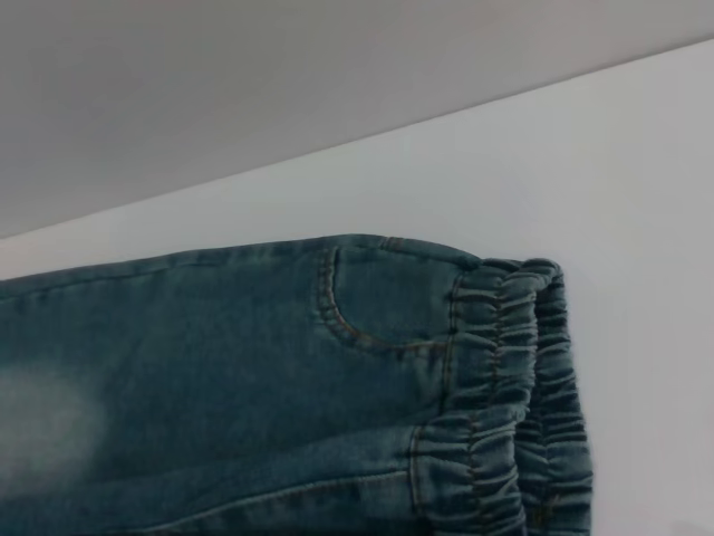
What is the depth value of point (509, 426) in meters? Format: JSON
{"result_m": 0.276}
What is the depth value of the waistband located at (501, 379) in meters? Format: JSON
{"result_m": 0.302}
What is the depth value of point (513, 312) in meters? Format: JSON
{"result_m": 0.313}
What is the depth value of point (594, 95) in meters? Format: JSON
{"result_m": 0.412}
What is the depth value of point (195, 159) in meters? Format: JSON
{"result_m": 0.466}
